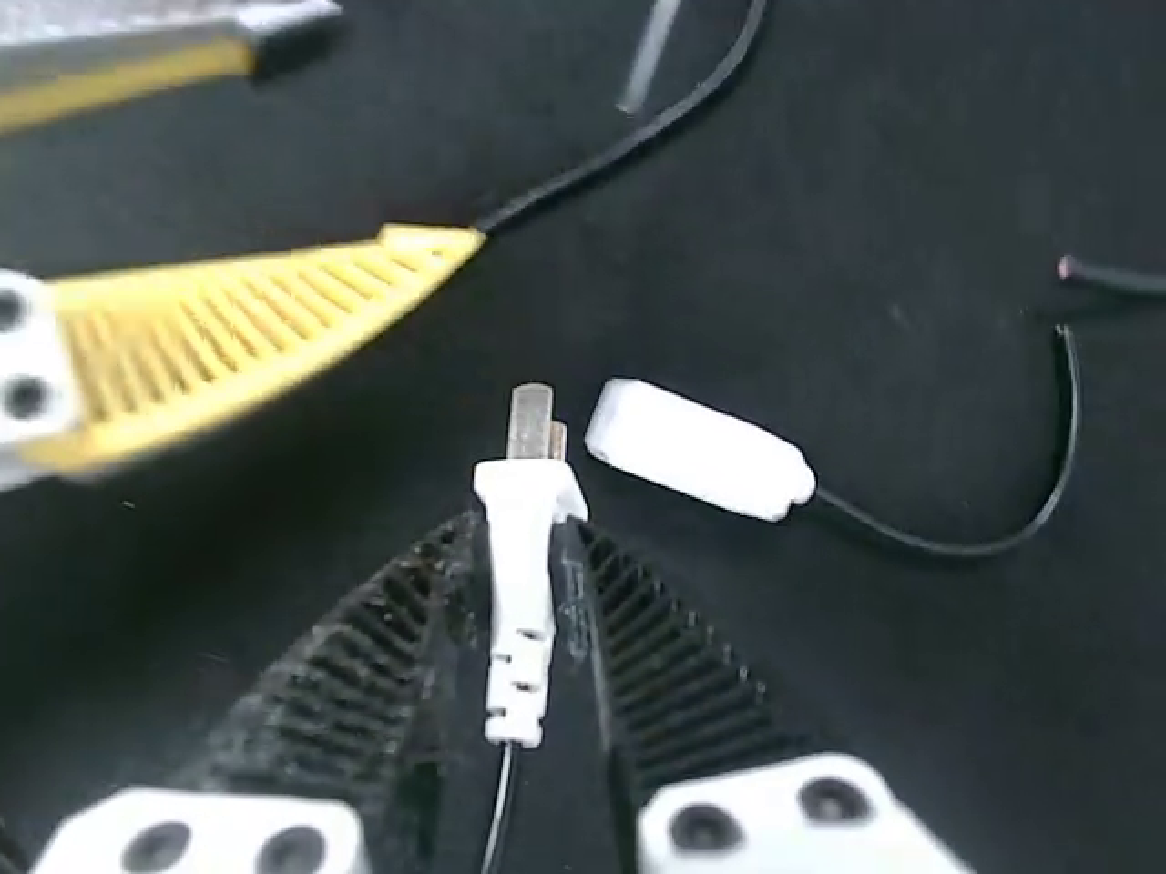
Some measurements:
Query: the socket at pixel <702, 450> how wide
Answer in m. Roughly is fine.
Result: 0.02 m
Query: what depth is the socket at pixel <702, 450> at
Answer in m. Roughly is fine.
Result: 0.19 m
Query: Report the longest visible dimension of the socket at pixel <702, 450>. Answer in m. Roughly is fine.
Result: 0.06 m
